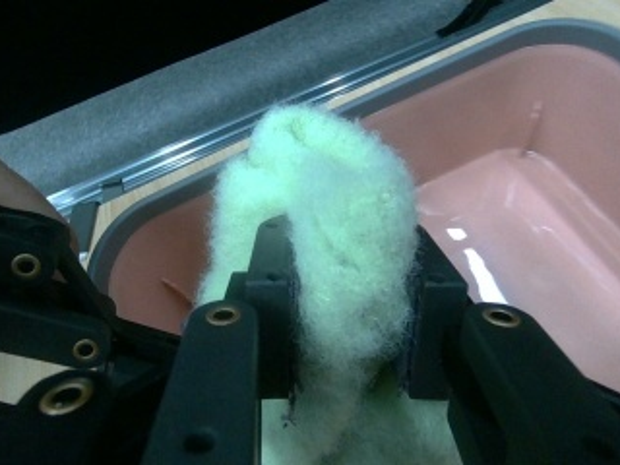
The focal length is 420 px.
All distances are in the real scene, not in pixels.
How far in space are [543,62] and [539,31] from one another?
0.055 feet

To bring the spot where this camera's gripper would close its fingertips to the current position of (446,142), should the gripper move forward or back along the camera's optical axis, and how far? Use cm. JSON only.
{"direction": "forward", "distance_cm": 13.5}

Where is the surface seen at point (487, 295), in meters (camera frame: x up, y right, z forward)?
(-0.034, 0.097, 0.233)

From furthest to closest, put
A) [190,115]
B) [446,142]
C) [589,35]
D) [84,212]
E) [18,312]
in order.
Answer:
[190,115] → [84,212] → [446,142] → [589,35] → [18,312]

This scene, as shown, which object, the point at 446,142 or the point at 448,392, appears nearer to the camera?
the point at 448,392

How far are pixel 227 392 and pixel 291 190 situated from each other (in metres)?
0.05

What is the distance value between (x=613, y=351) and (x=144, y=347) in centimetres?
22.2

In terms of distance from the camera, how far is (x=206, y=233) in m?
0.23

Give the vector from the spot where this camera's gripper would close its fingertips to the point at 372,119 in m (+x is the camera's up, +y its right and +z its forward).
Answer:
(0.063, 0.026, 0.099)

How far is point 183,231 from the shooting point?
216mm

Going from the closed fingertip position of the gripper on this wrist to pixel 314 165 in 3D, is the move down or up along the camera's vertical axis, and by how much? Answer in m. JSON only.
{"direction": "up", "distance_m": 0.020}

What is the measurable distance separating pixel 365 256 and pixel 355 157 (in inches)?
0.88

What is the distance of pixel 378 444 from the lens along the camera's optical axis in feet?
0.28

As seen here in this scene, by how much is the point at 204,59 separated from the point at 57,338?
3.972ft

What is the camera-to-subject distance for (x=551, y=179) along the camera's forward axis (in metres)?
0.26

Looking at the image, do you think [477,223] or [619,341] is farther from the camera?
[477,223]

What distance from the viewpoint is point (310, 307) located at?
80 millimetres

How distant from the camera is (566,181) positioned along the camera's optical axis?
254 millimetres

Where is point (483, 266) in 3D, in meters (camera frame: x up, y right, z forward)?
(-0.019, 0.098, 0.241)

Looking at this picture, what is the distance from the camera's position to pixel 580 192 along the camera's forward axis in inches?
9.79

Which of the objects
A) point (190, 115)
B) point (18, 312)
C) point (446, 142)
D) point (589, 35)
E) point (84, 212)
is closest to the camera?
point (18, 312)

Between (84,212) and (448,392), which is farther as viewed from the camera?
(84,212)

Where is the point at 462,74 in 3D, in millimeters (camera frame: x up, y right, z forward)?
(79, 76, 212)

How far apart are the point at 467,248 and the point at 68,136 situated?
117.2 centimetres

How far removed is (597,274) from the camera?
22.8cm

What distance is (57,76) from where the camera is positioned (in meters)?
1.02

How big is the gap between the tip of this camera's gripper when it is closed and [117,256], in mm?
127
